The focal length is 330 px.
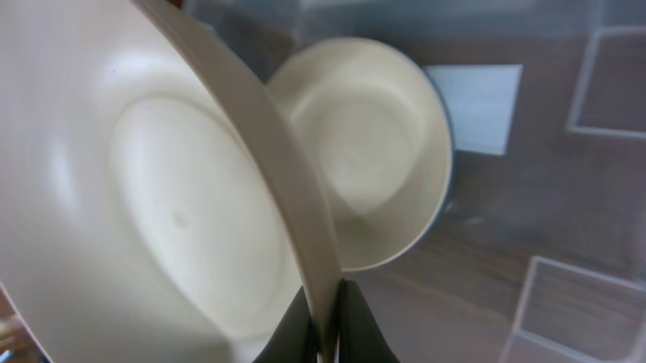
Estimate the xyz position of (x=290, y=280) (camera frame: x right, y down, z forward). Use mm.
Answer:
(-12, 42, 135)

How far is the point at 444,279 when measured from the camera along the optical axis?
1.006 ft

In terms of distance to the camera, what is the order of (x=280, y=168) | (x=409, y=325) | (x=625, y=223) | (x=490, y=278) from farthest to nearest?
1. (x=409, y=325)
2. (x=490, y=278)
3. (x=625, y=223)
4. (x=280, y=168)

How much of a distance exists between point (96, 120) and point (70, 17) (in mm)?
47

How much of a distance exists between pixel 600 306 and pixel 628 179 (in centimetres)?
9.5

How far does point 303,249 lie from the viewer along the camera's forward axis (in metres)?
0.08

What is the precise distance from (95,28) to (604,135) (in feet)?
1.01

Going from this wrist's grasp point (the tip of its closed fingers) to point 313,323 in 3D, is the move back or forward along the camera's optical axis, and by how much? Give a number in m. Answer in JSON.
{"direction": "back", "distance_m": 0.021}

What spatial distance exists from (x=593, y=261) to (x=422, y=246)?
128 mm

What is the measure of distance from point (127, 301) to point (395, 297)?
25.0 cm

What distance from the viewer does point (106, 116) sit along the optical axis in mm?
151

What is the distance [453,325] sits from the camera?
305 millimetres

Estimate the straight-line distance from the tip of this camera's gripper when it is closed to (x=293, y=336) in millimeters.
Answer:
29

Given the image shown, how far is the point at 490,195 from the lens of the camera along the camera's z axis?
0.28 m

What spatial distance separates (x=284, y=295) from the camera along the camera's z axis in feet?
0.46

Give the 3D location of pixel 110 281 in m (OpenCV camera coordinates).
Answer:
(-0.112, 0.055, 0.174)

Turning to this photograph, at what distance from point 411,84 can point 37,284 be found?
0.865ft

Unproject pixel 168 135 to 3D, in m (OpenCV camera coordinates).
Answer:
(-0.066, -0.020, 0.143)

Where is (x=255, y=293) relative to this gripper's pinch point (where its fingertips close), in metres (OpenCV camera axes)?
(-0.029, 0.017, 0.054)

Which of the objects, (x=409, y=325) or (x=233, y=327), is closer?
(x=233, y=327)

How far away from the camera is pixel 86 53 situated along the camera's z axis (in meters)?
0.13

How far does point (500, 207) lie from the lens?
0.27 m

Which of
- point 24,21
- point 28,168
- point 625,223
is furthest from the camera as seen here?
point 625,223

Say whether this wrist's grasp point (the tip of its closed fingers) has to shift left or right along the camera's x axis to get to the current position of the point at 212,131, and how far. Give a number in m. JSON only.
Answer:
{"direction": "left", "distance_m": 0.043}

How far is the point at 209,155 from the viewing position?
0.14 meters

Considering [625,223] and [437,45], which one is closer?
[625,223]

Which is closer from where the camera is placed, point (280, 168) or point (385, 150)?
point (280, 168)
